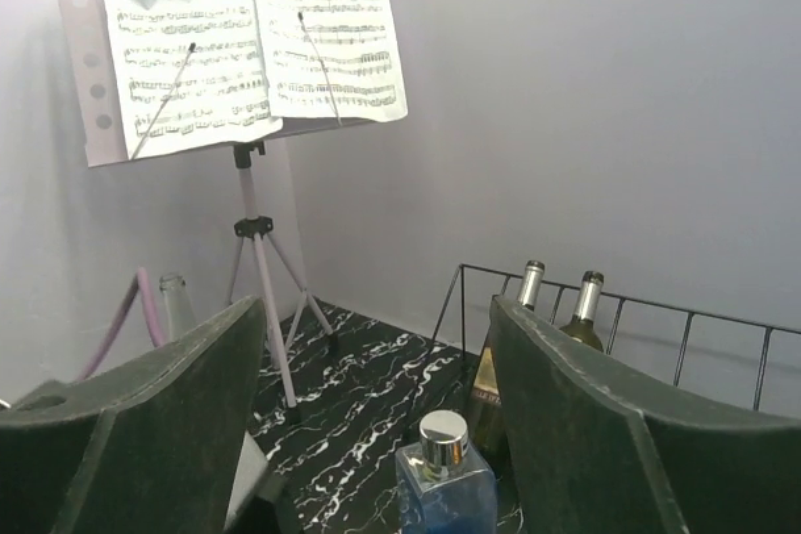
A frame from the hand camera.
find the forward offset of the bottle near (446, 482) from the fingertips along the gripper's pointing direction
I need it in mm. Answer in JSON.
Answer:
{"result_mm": 23}
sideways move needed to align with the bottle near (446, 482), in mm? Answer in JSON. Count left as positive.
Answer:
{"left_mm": -47}
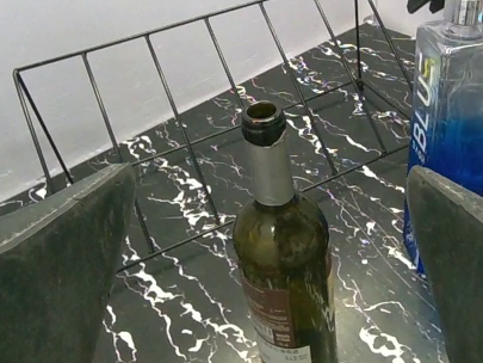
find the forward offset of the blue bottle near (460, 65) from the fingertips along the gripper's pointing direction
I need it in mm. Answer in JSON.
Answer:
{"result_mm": 188}
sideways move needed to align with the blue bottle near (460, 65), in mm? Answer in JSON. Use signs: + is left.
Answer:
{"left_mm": -147}
